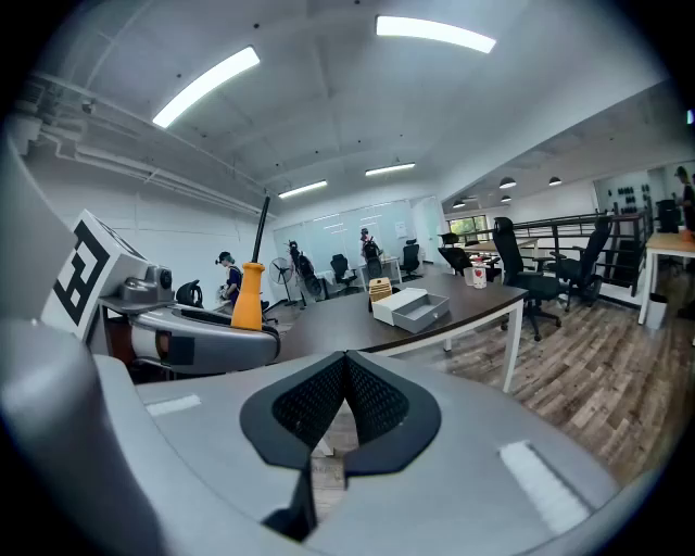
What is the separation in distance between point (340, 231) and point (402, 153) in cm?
278.6

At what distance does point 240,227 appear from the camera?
363.8cm

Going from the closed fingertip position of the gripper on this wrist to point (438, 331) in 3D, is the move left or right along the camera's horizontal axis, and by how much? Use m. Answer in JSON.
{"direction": "right", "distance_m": 0.335}

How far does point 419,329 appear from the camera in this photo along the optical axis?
0.552 m

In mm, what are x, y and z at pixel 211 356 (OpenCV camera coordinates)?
(-82, 50, 75)

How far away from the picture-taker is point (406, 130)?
2894 mm

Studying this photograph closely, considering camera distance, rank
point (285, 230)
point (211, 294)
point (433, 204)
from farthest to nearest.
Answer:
point (285, 230), point (433, 204), point (211, 294)

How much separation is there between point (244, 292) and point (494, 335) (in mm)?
1987

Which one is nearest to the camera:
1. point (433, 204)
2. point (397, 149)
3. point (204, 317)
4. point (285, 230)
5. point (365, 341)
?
point (204, 317)

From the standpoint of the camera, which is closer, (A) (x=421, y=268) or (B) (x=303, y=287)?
(B) (x=303, y=287)

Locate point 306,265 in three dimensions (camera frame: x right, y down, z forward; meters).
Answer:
(-0.844, -0.167, 3.278)

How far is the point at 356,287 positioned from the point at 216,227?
142.41 inches

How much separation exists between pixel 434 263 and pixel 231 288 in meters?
5.220

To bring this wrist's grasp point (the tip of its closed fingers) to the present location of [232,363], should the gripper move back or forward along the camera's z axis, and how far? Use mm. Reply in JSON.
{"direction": "back", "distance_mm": 23}

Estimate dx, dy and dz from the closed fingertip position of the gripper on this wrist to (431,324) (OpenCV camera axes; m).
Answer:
(0.327, 0.141, 0.469)

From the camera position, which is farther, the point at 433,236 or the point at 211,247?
the point at 433,236

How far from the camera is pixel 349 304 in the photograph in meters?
1.074

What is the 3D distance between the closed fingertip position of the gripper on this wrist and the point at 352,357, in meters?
0.014

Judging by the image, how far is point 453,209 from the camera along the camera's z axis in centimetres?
486.5

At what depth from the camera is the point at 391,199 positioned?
429.8 centimetres

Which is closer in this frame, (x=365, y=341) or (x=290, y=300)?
(x=365, y=341)

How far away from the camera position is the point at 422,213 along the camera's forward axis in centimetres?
456.3

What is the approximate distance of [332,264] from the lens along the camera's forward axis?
4535 mm

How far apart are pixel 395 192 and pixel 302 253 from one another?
10.113ft

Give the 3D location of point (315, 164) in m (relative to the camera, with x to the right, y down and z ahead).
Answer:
(-0.823, -2.747, 3.644)

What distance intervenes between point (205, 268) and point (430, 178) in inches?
229.93

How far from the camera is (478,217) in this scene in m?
4.654
